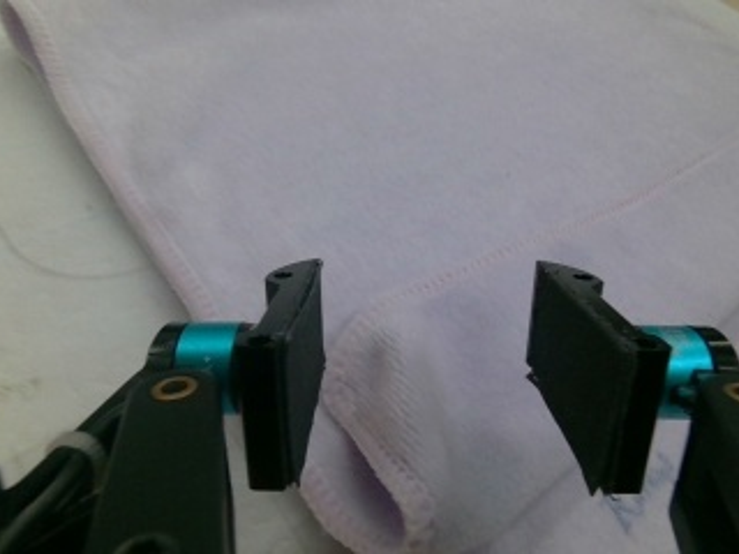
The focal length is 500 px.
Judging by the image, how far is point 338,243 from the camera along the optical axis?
159mm

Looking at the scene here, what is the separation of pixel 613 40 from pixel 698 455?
0.295 metres

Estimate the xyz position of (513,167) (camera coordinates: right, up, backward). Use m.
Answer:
(0.058, 0.044, -0.201)

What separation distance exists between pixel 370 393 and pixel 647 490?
0.250 ft

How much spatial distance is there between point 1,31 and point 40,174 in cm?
8.0

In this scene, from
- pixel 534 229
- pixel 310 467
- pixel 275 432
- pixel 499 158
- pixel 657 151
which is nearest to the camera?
pixel 275 432

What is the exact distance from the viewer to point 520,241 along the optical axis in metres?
0.176

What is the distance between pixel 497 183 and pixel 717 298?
90 millimetres

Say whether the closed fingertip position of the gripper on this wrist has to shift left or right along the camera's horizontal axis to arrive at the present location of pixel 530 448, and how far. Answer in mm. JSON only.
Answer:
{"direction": "right", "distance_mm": 25}

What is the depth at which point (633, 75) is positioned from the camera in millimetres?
269

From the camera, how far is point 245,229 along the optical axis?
6.10 inches

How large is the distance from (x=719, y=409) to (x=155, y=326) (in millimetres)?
122

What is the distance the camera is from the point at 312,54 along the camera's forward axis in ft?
0.719

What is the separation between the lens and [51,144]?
16.2 cm

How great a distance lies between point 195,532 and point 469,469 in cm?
7.1

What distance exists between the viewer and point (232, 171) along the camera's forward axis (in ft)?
0.553

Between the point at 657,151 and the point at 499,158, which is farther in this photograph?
the point at 657,151

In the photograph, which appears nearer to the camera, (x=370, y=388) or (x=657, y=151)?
(x=370, y=388)

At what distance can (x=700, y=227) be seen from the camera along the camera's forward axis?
0.203 m

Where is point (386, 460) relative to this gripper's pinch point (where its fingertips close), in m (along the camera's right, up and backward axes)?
(-0.008, -0.028, 0.016)

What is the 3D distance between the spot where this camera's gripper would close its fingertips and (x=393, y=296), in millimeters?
30

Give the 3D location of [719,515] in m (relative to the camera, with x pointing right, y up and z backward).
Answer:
(0.044, -0.030, -0.062)

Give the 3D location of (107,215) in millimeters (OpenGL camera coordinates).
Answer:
(-77, 18, -149)

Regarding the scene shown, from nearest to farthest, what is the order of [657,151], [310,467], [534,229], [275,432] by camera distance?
[275,432], [310,467], [534,229], [657,151]

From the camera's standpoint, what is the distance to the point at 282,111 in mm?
193

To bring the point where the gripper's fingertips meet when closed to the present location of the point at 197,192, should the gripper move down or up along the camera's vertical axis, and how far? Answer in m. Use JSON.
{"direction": "up", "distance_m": 0.034}
